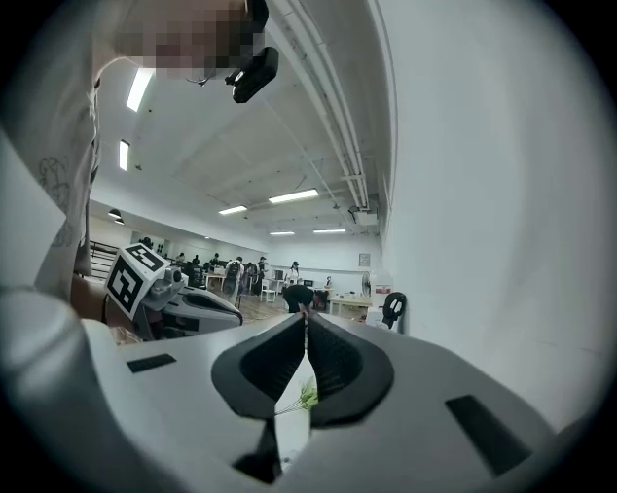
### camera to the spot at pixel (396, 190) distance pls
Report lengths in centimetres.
125.9 centimetres

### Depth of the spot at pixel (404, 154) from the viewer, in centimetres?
73.9 centimetres

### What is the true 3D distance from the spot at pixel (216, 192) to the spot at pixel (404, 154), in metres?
5.051 metres

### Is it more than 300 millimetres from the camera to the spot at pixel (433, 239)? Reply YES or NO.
YES

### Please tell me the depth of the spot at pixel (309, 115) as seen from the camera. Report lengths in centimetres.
185.5 centimetres

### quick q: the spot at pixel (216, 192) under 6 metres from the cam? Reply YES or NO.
YES

